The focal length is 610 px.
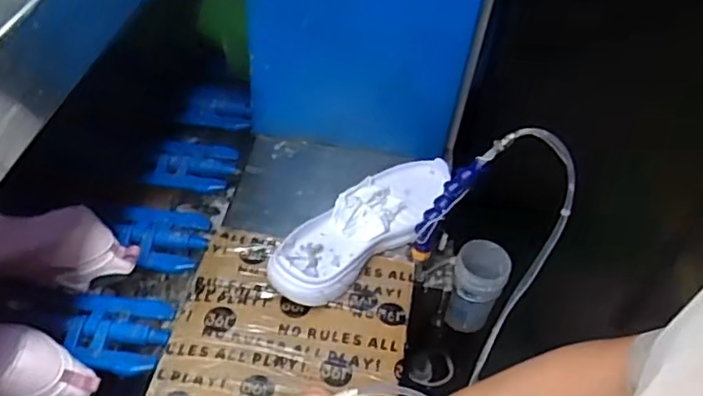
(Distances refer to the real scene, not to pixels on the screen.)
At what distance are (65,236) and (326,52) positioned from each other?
0.40 metres

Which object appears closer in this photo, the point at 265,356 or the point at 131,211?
the point at 265,356

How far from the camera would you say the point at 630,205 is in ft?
4.18

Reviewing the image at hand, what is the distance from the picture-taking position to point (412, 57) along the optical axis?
34.10 inches

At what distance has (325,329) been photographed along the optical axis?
665 mm

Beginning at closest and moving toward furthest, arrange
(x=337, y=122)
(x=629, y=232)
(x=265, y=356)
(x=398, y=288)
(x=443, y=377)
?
1. (x=265, y=356)
2. (x=398, y=288)
3. (x=337, y=122)
4. (x=443, y=377)
5. (x=629, y=232)

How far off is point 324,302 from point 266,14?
36.6 centimetres

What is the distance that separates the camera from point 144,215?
0.80 meters

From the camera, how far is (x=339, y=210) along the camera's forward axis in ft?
2.47

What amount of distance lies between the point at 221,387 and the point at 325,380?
10.4 cm

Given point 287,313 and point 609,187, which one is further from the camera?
point 609,187

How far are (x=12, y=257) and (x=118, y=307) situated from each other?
0.13 metres

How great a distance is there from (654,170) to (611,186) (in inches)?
3.27

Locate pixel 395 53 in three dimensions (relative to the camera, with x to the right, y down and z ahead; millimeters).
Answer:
(61, -201, 852)

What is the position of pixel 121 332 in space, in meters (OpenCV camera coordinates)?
(-0.259, 0.151, 0.687)

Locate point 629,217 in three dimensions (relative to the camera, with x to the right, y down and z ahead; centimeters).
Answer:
(59.4, 4.2, 130.3)

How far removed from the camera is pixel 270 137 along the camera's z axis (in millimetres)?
891

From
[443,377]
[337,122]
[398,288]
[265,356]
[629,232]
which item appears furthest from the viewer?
[629,232]

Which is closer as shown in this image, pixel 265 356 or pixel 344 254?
pixel 265 356

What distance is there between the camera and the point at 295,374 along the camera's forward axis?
0.63 meters

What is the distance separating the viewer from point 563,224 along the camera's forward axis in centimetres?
71.5

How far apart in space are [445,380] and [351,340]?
55.4 centimetres

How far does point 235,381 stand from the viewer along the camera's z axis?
616 millimetres
